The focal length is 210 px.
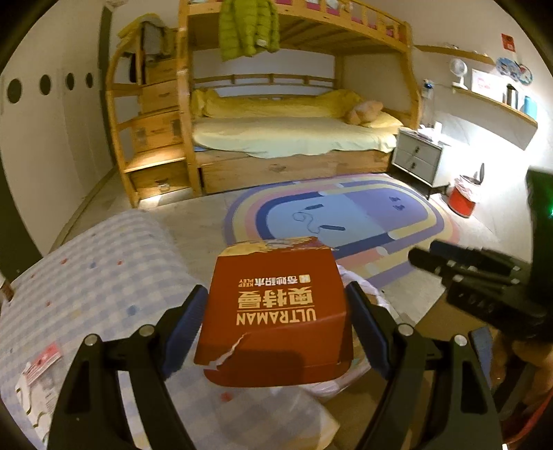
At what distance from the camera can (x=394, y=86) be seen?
4.929 ft

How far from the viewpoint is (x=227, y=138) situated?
1081mm

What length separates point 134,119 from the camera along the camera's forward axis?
109.5cm

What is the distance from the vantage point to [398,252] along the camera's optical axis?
34.25 inches

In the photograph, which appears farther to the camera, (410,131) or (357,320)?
(410,131)

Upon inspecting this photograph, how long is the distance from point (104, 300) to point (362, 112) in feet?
6.963

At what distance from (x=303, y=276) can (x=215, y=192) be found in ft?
4.088

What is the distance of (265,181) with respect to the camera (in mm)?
1338

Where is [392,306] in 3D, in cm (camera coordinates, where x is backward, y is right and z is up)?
(-65.4, 42.2, -25.9)

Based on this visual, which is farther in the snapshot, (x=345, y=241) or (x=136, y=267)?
(x=345, y=241)

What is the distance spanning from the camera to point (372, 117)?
63.63 inches

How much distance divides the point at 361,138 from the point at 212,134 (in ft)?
3.381

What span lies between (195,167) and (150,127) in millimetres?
548

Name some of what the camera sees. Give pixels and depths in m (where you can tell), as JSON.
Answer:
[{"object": "plush toy", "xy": [364, 113], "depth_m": 1.606}, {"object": "wooden bunk bed", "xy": [294, 114]}, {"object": "checked cloth", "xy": [96, 277], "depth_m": 0.220}, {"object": "green puffer jacket", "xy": [247, 27]}, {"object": "wooden stair", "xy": [155, 138], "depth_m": 1.233}, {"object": "grey nightstand", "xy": [416, 158], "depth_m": 1.261}]

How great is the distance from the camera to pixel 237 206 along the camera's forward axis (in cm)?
116.6

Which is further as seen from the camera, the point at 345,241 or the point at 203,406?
the point at 345,241

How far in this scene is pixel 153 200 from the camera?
4.112 ft

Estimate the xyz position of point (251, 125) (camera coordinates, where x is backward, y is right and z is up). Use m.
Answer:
(-1.278, -0.160, 0.718)
